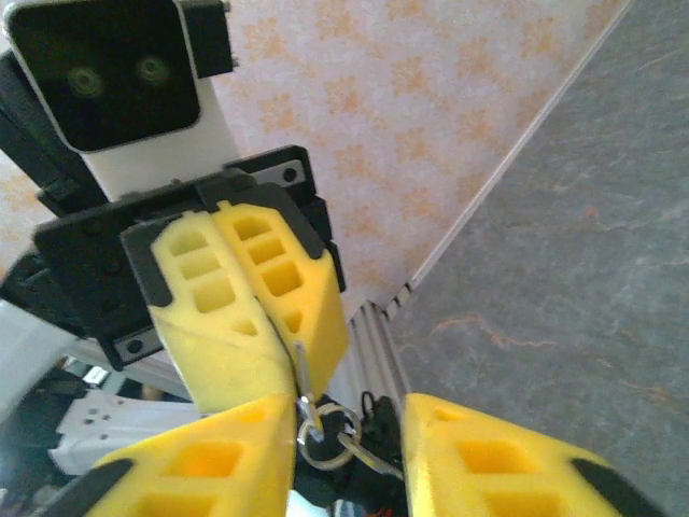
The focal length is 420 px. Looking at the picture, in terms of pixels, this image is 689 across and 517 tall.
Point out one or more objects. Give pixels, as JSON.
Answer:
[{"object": "ring", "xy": [317, 444]}]

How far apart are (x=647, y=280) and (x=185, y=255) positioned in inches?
13.42

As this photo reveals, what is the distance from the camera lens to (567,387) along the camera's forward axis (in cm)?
33.3

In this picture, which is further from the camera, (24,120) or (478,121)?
(478,121)

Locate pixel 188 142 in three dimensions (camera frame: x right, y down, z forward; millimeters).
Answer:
(-57, -40, 148)

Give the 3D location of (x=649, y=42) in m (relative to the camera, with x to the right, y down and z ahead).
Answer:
(0.314, -0.222, 0.435)

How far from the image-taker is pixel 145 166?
0.473 feet

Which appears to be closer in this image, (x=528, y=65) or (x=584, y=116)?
(x=584, y=116)

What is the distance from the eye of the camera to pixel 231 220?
127 mm

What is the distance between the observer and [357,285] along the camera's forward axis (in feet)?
2.340

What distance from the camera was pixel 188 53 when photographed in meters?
0.123

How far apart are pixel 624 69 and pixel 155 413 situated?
58.4 cm

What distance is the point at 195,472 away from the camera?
0.072 meters

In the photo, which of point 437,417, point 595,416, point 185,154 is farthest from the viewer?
point 595,416

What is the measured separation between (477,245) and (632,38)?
0.282 meters

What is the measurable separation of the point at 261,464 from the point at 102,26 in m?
0.114

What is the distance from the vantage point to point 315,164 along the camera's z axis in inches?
24.35

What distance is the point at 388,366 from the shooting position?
56.9 centimetres
